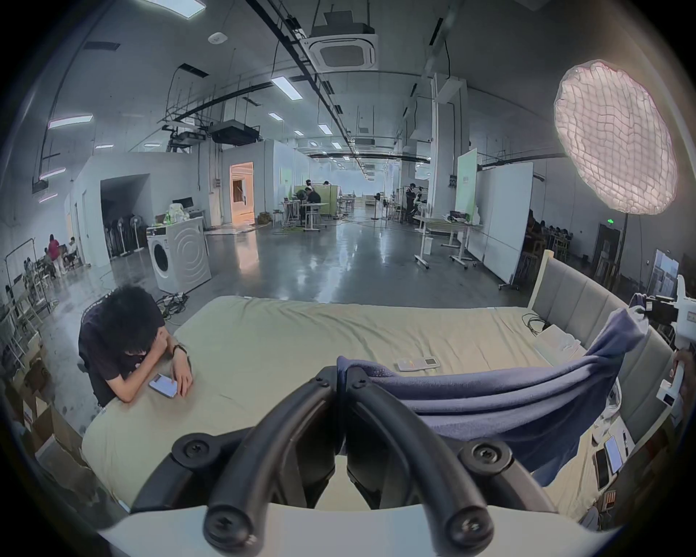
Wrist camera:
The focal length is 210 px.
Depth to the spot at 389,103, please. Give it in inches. 196.3 inches
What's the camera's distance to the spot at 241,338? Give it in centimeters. 76.3 centimeters
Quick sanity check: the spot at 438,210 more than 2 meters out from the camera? yes
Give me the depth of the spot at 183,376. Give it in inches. 19.7 inches
